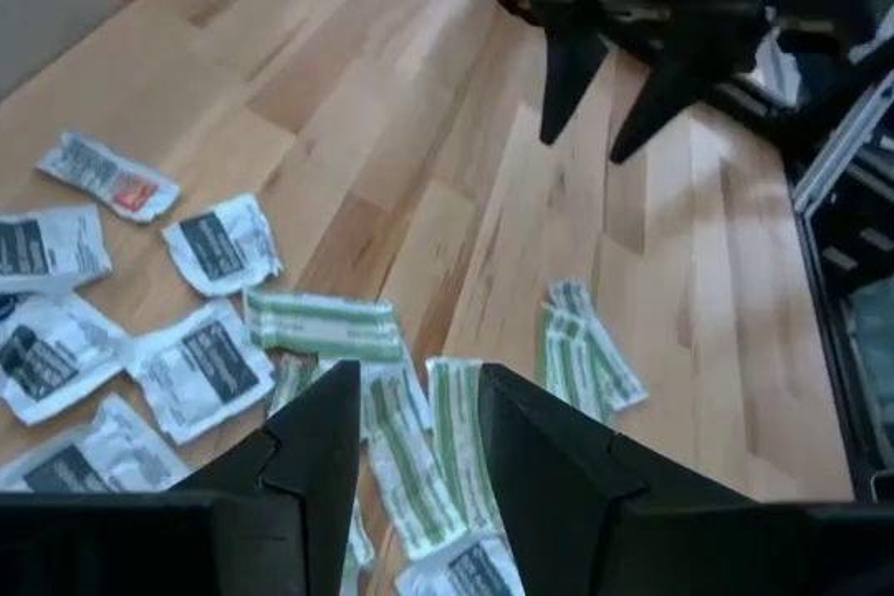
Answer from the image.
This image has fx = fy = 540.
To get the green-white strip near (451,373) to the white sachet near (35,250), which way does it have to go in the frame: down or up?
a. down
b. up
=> b.
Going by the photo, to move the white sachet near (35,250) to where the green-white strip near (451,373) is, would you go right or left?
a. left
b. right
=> b.
